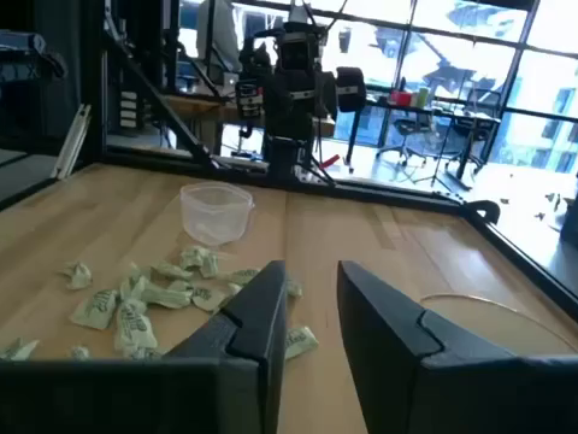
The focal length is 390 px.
Is the surface at (212,99) set back farther from the camera than the surface at (12,312)? Yes or no?
Yes

In three-dimensional space, how far apart are the surface at (484,33) and the surface at (522,297)?
About 433.3cm

Could you estimate how far the surface at (522,297) is from the camera?
About 50.0cm

Does the surface at (107,297) lie beyond 20cm of the camera? Yes or no?
Yes

please estimate depth for the surface at (60,204)
About 54.8cm

